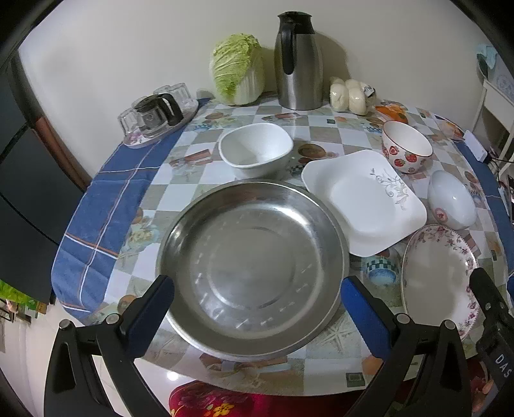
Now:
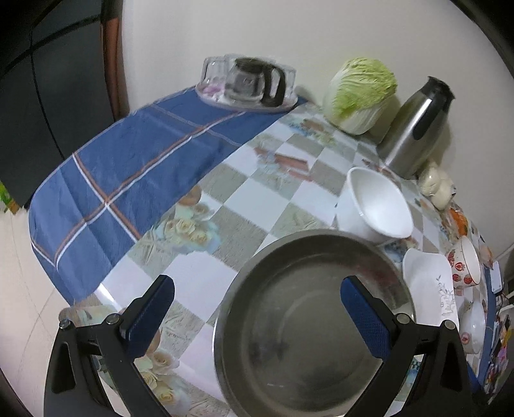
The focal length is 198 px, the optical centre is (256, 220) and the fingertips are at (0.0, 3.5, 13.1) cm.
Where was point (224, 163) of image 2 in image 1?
[152, 184]
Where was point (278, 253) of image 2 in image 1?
[181, 224]
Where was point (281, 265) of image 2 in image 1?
[191, 228]
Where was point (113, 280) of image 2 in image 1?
[111, 286]
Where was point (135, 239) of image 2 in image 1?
[116, 257]
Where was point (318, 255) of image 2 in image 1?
[217, 209]
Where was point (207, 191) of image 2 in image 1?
[146, 208]
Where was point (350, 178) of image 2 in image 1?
[221, 145]
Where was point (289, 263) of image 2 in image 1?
[194, 226]
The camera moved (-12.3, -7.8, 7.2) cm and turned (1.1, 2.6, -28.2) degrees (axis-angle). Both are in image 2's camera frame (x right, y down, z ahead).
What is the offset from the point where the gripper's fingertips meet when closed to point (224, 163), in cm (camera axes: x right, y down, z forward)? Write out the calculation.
Same point in image 1: (152, 184)
Lens distortion: too large to triangulate
Depth by eye ~ 28.1 cm
Right of the camera ~ -4.7 cm
Down from the camera ~ -8.4 cm
Offset = (right, down, depth) - fingertips = (-4.7, -8.4, 28.1) - (0.0, 3.5, 13.1) = (-4.7, -11.9, 15.0) cm
Would closing now pinch that exact spot? no
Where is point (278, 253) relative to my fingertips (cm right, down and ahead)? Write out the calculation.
Same point in image 1: (181, 224)
Lens distortion: small
Without the rotation = (181, 224) rotated by (-1.1, -2.6, 28.2) degrees = (177, 189)
Shift in x = 177 - 278 = -101 px
Pixels from centre = 177 - 256 = -79 px
Depth = (focal length * move right - pixels from centre * move ahead) / shift = (198 * (-12.3) - (-79) * 7.2) / (-101) = (-2435.4 - (-568.8)) / (-101) = -1866.6 / (-101) = 18.5 cm
Right of the camera = (x - centre x) * depth / focal length = (278 - 256) * 18.5 / 198 = 2.1 cm
Down from the camera = (y - centre y) * depth / focal length = (253 - 220) * 18.5 / 198 = 3.1 cm
Offset = (right, down, depth) - fingertips = (2.1, 3.1, 18.5) - (0.0, 3.5, 13.1) = (2.1, -0.4, 5.4) cm
Would closing now pinch that exact spot? no
